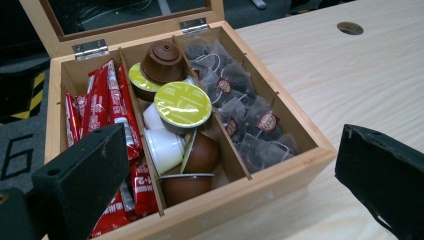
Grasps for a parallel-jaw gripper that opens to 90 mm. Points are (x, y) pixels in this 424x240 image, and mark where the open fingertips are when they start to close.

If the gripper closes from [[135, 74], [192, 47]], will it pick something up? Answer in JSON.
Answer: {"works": true}

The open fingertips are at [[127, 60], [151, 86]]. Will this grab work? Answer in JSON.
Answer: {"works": false, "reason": "misses"}

